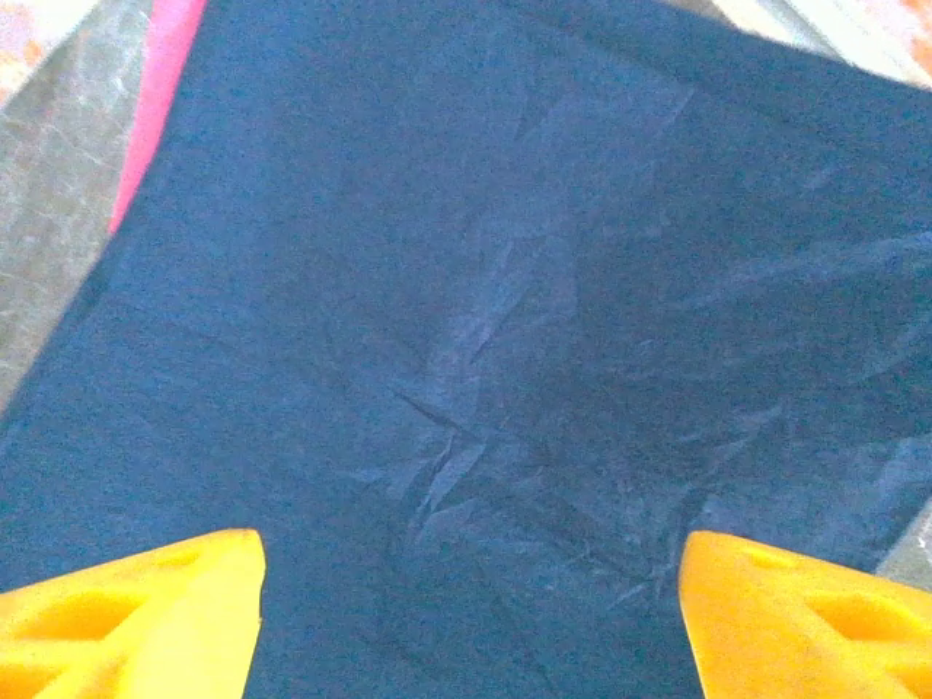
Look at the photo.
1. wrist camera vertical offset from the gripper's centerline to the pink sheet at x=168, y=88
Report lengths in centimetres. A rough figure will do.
Up 7 cm
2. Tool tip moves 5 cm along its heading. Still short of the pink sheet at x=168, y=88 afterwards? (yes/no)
Yes
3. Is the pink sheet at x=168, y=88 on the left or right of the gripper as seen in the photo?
Left
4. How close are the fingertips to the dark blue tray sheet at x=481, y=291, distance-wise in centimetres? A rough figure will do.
Approximately 6 cm
